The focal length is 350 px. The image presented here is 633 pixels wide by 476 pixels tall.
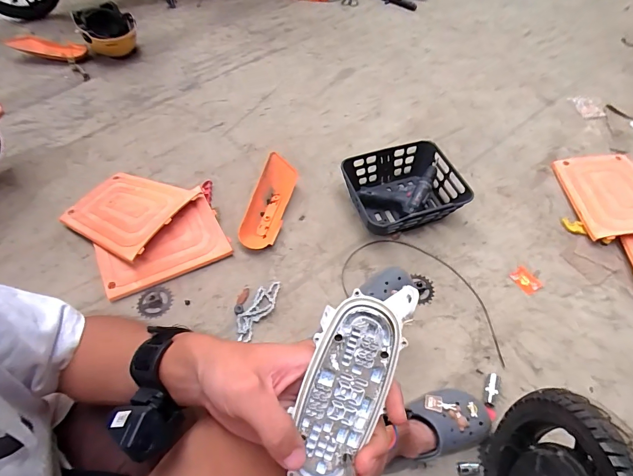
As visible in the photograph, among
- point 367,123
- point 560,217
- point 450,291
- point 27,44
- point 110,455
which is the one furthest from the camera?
point 27,44

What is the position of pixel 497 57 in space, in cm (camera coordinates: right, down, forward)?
(83.4, -83.0, 162.1)

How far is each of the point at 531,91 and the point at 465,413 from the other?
52.64 inches

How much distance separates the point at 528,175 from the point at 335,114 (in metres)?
0.706

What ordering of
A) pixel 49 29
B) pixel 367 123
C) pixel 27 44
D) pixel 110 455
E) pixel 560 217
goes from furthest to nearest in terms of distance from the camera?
pixel 49 29, pixel 27 44, pixel 367 123, pixel 560 217, pixel 110 455

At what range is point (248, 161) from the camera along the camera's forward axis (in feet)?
3.884

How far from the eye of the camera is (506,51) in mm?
1632

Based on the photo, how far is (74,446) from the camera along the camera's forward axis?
1.211 feet

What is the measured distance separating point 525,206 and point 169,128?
1.252 metres

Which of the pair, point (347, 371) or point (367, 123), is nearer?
point (347, 371)

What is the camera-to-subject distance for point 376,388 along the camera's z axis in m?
0.222

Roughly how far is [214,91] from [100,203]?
2.109 ft

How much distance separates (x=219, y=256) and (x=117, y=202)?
1.240ft

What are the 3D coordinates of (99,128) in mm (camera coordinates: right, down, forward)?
(-825, -417, 1333)

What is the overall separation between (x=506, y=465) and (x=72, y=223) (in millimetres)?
1213

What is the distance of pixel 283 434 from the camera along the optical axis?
0.210 meters

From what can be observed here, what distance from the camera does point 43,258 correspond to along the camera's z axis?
100.8 centimetres

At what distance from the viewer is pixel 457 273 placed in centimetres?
96.4

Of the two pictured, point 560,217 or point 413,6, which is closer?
point 560,217

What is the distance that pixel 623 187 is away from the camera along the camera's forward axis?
1.067 metres

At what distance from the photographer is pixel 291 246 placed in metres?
1.018

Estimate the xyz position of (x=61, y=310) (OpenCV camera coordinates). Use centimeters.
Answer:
(-25.9, 7.4, 35.7)

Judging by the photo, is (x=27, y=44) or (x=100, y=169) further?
(x=27, y=44)
